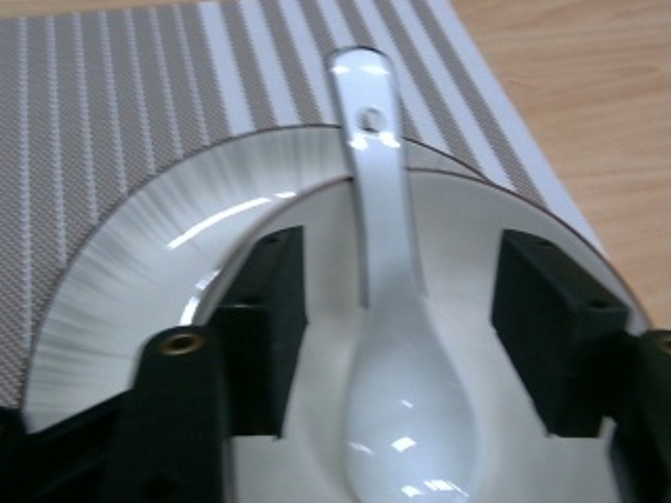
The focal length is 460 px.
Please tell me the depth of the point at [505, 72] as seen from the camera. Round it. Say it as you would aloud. Twenty-six centimetres
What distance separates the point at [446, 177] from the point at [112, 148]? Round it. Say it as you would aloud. Sixteen centimetres
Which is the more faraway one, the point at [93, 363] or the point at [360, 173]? The point at [93, 363]
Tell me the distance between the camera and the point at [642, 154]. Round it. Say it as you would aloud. Twenty-four centimetres
